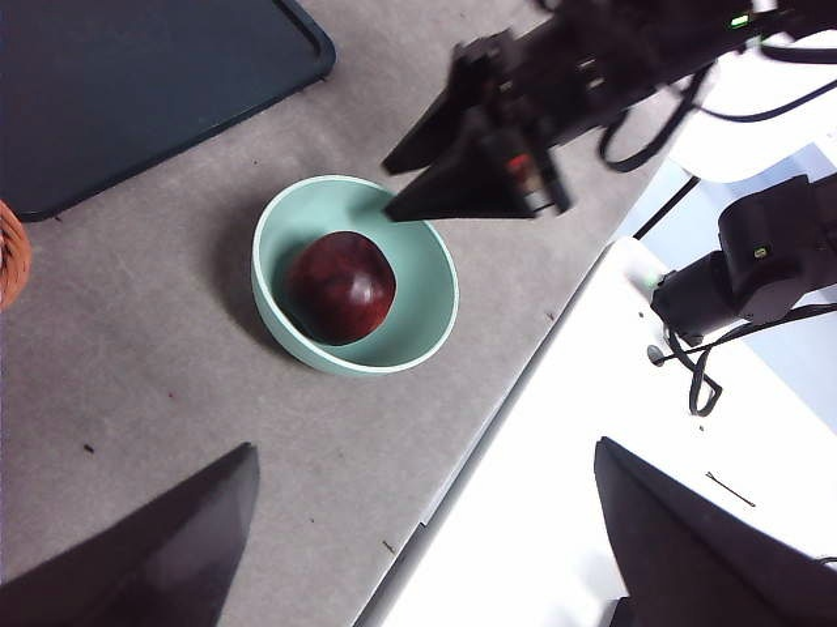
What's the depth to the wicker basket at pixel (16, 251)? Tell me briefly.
Close to 23.7 cm.
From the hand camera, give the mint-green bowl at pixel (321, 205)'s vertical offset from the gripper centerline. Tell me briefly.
Should be 0.7 cm up.
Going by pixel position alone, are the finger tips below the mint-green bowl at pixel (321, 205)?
Yes.
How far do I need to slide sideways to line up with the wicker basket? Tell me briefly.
16.5 cm to the left or so.
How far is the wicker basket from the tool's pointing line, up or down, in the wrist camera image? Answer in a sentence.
Shift 1.1 cm up to line up.
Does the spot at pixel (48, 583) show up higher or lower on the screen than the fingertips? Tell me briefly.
The spot at pixel (48, 583) is lower in the frame.
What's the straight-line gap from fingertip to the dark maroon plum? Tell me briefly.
20.5 cm.
